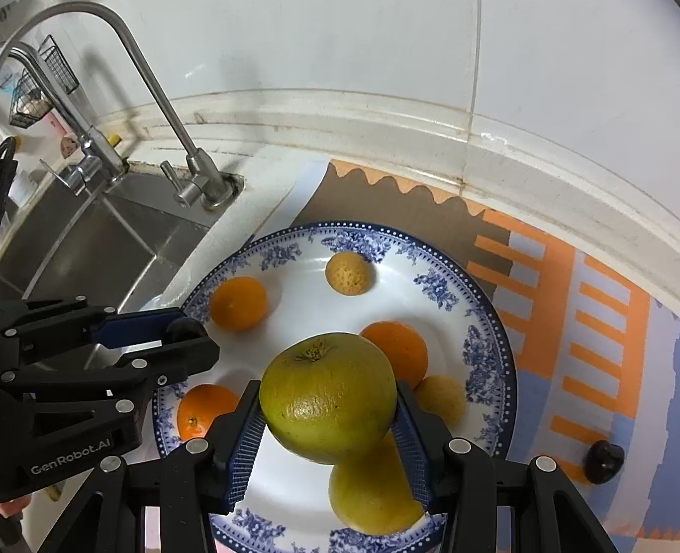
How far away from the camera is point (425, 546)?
0.10 meters

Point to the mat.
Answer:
[597,311]

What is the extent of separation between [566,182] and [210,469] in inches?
10.23

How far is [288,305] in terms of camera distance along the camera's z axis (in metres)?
0.19

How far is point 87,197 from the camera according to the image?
1.256 ft

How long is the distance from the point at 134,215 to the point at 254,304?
0.28m

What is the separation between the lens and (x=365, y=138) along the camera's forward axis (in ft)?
0.81

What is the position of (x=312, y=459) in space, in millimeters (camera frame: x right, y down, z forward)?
(-9, 64, 94)

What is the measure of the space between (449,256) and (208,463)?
0.18 meters

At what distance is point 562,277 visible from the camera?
6.93 inches

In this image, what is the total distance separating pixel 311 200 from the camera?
243 mm

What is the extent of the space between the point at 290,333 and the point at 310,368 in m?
0.09

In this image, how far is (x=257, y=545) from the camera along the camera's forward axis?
0.11 metres

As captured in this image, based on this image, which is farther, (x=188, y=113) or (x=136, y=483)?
(x=188, y=113)

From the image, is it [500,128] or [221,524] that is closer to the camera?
[221,524]

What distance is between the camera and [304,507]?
12.7 centimetres

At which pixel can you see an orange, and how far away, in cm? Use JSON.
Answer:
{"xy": [398, 351], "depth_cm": 13.7}

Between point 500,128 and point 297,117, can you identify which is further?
point 297,117

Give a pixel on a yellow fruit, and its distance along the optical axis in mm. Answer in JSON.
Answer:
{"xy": [373, 495], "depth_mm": 96}

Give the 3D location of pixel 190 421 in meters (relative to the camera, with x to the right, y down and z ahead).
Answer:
(-0.077, 0.073, 0.131)

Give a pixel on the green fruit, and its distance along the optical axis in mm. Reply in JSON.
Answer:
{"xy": [328, 398], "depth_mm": 90}
